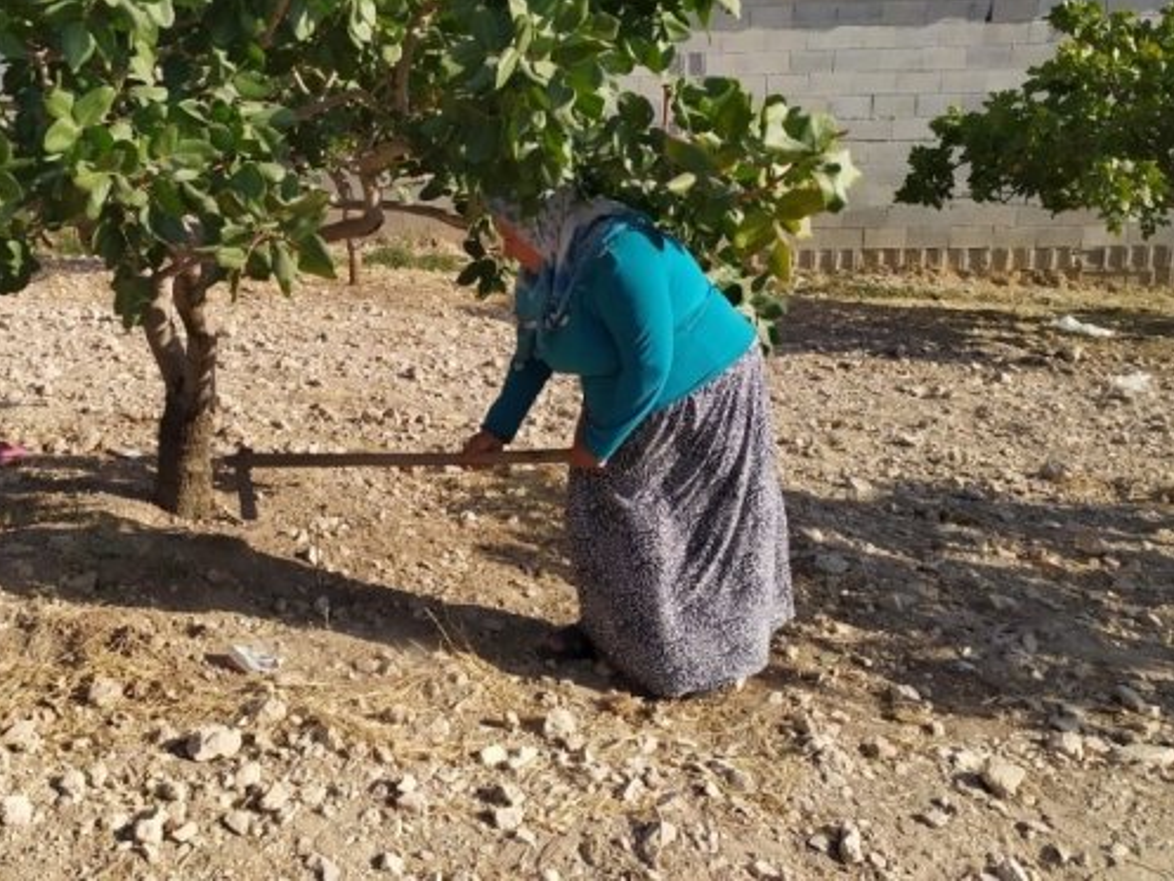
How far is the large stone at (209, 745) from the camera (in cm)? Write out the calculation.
Endpoints: (184, 747), (242, 738)
True size: about 12.3 cm
Apparent size = sqrt((242 - 184)^2 + (747 - 738)^2) = 59 px
Focal length: about 1550 px
Depth = focal length * true size / apparent size = 1550 * 12.3 / 59 = 323.1 cm
